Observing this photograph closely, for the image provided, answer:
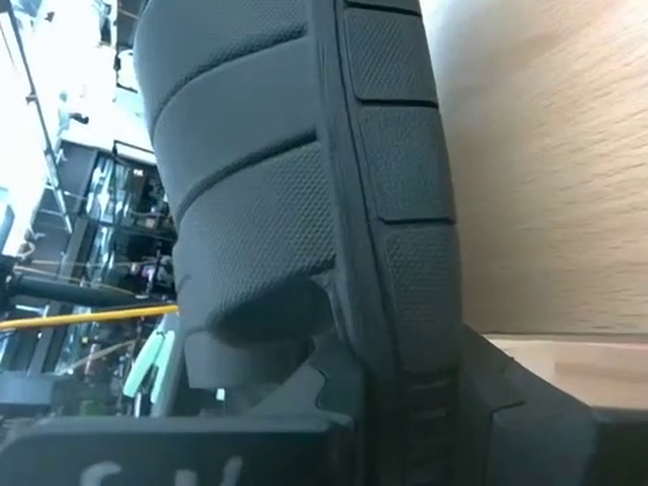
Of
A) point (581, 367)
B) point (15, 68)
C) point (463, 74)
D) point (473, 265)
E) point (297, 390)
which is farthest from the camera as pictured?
point (15, 68)

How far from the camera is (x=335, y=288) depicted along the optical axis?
0.282ft

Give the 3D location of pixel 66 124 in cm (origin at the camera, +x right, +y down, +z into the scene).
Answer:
(-260.3, -120.2, 464.7)

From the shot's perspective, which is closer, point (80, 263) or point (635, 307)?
point (635, 307)

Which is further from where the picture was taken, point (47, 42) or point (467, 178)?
point (47, 42)

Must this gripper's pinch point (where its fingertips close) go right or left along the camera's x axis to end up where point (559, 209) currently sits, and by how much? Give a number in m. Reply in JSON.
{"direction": "right", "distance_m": 0.037}

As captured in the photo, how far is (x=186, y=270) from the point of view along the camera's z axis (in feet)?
0.361

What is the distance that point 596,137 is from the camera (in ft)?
0.309

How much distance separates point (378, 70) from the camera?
0.088 metres

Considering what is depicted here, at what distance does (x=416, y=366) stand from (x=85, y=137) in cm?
544.7

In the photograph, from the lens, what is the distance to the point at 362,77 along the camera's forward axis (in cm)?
8.8

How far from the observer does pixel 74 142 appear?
4.746m

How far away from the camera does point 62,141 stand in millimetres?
4669

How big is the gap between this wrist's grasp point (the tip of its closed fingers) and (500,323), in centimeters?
2.6

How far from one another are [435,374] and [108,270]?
5225 mm

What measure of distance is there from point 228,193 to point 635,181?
0.084m

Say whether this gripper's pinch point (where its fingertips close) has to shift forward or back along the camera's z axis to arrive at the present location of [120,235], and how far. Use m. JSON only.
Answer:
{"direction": "forward", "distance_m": 4.751}

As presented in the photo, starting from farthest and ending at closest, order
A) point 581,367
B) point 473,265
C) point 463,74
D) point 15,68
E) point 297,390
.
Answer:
point 15,68 → point 581,367 → point 463,74 → point 473,265 → point 297,390

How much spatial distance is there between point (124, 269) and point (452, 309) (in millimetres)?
5213

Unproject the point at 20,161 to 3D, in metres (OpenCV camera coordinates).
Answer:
(-2.974, -0.805, 4.530)

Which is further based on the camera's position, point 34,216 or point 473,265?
point 34,216

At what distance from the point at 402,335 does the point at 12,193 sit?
5469 mm

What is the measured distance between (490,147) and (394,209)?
5.9 cm

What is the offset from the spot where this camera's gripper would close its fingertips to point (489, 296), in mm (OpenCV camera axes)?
(25, -5, 6)

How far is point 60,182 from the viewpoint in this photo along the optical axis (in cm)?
469.3

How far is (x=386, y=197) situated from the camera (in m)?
0.084

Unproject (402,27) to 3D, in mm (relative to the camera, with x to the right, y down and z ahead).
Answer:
(17, -45, 91)
